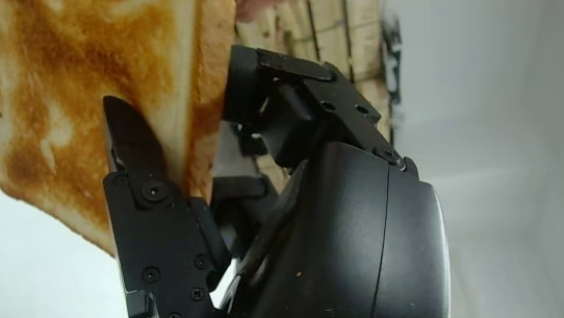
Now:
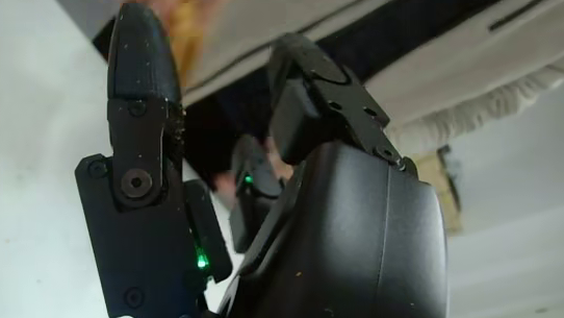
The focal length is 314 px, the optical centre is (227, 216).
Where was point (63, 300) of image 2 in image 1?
[3, 228]
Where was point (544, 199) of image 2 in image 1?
[459, 166]
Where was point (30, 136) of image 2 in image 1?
out of view
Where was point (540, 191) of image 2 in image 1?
[458, 158]
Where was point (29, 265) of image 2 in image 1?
out of view
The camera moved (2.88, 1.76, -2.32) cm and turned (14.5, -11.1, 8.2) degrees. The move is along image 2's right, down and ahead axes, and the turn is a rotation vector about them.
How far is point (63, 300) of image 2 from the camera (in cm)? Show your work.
Match in image 1: (3, 228)
Lens distortion: small
Without the rotation = (3, 228) rotated by (-14.5, 11.1, -8.2) degrees = (85, 331)
Shift in y = 331 - 300 = 31 px
Pixels from centre = 331 - 216 = 115 px
Depth = (focal length * move down - pixels from centre * move ahead) / shift = (314 * 1.76 - 115 * (-2.32)) / 31 = (552.64 - (-266.8)) / 31 = 819.44 / 31 = 26.4 cm
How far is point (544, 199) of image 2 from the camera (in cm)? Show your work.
Match in image 1: (459, 166)
Lens distortion: too large to triangulate
Depth by eye ~ 287.8 cm
